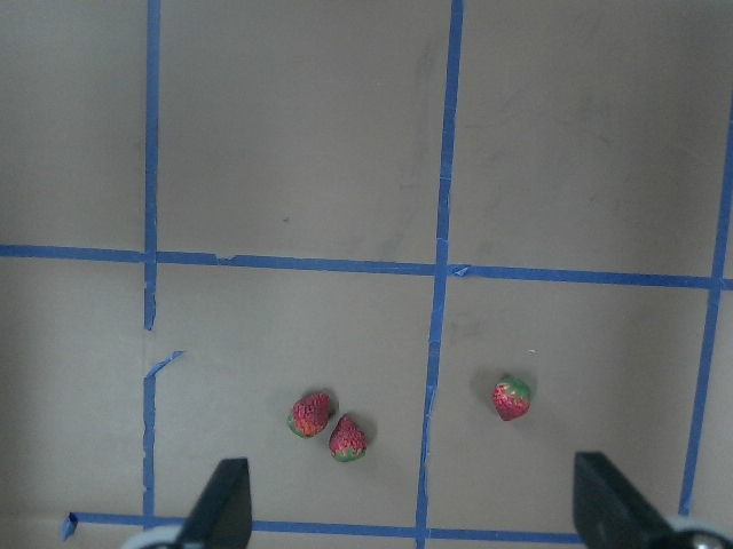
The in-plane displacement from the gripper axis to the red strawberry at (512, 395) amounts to 104 millimeters to the right and 68 millimeters down.
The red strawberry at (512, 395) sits 299 millimeters from the gripper's fingertips.
